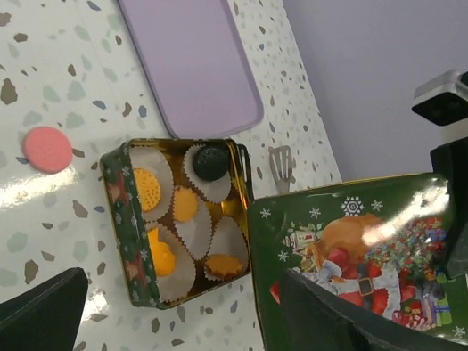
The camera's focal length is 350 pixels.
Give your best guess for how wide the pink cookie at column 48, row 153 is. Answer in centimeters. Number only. 4.3
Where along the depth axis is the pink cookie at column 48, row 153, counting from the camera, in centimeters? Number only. 32.5
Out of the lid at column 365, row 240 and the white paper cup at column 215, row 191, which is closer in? lid
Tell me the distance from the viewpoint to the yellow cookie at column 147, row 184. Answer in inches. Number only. 15.0
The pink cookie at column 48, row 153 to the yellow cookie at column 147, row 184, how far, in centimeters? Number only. 10.5
